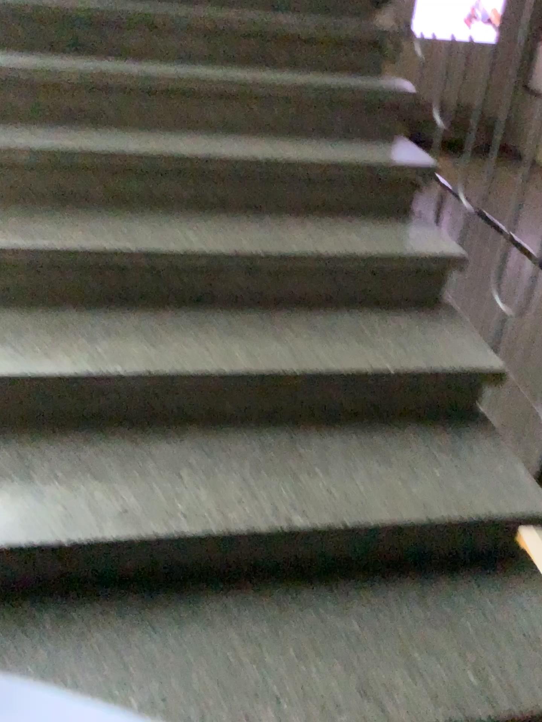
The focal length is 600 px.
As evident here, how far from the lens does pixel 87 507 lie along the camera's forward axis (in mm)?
1111

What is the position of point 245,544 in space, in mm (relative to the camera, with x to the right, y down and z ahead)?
(-48, 375, 1170)

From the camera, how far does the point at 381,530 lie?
47.0 inches

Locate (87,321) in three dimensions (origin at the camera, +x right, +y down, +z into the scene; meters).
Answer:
(-0.43, -0.08, 1.42)

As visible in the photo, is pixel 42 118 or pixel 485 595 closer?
pixel 485 595

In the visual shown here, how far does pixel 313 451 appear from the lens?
1.31 m

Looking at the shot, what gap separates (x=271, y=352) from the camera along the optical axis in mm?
1375

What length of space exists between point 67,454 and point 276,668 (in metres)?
0.59

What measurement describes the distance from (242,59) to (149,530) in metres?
1.62

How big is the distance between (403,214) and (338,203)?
207 millimetres

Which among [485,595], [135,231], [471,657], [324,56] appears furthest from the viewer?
[324,56]

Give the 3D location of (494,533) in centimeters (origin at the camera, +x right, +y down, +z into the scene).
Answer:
(47, 37, 124)

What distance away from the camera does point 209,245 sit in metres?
1.51

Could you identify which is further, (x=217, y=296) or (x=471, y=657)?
(x=217, y=296)

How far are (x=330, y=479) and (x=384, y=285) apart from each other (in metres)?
0.60

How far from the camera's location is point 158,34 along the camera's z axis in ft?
6.66

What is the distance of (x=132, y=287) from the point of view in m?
1.47

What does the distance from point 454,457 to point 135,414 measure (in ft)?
2.34

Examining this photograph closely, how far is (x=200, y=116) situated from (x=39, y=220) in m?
0.62

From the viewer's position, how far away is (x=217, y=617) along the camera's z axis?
3.62 feet

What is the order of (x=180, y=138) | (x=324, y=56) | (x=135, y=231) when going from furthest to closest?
(x=324, y=56) > (x=180, y=138) > (x=135, y=231)

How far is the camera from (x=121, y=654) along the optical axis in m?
1.05

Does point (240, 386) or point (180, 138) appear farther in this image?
point (180, 138)
